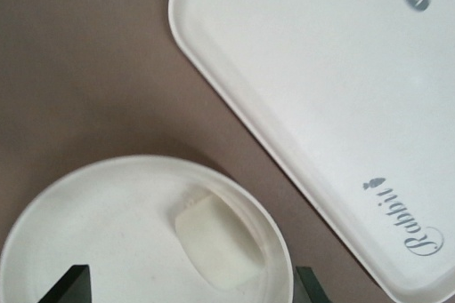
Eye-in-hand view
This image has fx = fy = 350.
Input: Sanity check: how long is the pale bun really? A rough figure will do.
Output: roughly 6 cm
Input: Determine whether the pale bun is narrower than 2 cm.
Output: no
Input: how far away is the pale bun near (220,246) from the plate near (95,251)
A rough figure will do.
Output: roughly 9 cm
